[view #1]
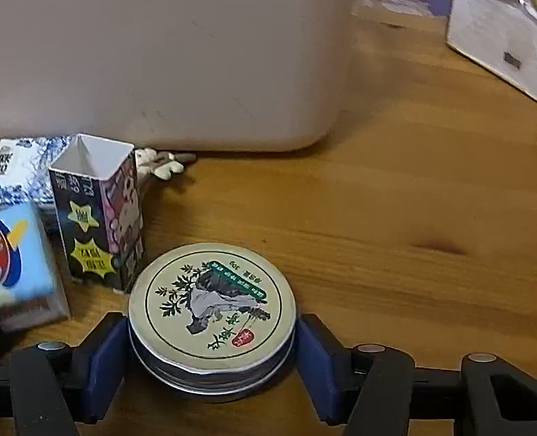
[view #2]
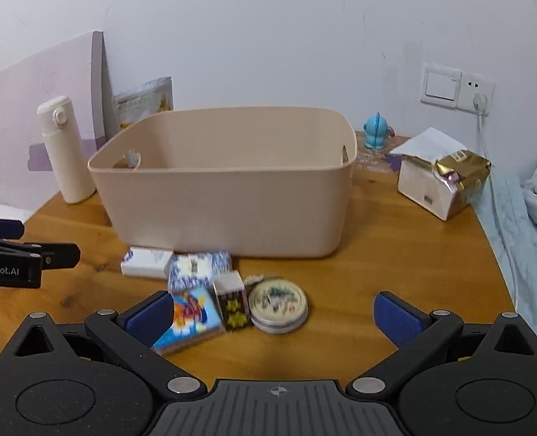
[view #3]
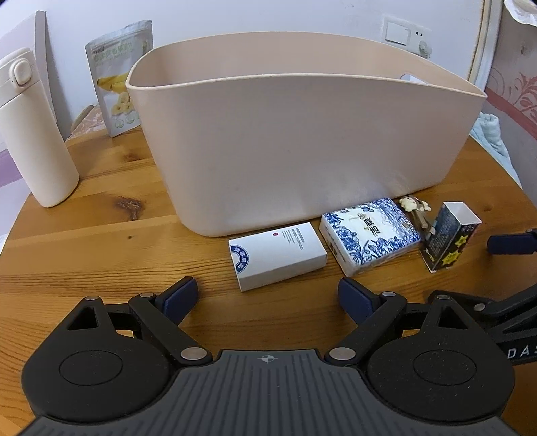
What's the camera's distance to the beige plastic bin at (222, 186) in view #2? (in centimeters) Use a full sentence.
The camera is separated from the beige plastic bin at (222, 186) in view #2 by 28.1 centimeters.

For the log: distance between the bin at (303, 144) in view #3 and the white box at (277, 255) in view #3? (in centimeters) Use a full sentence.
The real-world distance between the bin at (303, 144) in view #3 and the white box at (277, 255) in view #3 is approximately 7.2 centimeters.

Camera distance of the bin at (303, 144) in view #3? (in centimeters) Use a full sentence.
The z-distance from the camera to the bin at (303, 144) in view #3 is 12.5 centimeters.

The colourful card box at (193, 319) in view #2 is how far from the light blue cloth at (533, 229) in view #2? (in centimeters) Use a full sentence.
As the crow flies, the light blue cloth at (533, 229) in view #2 to the colourful card box at (193, 319) in view #2 is 56.8 centimeters.

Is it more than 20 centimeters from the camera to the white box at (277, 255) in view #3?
Nope

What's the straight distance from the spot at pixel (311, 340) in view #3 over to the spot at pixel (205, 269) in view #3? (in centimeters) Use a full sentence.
The distance of the spot at pixel (311, 340) in view #3 from the spot at pixel (205, 269) in view #3 is about 8.5 centimeters.

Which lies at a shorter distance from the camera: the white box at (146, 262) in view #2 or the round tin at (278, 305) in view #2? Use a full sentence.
Comparing the white box at (146, 262) in view #2 and the round tin at (278, 305) in view #2, the smaller distance from the camera belongs to the round tin.

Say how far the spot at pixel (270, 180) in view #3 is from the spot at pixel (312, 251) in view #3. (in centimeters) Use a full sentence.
A string stretched from the spot at pixel (270, 180) in view #3 to the spot at pixel (312, 251) in view #3 would measure 5.4 centimeters.

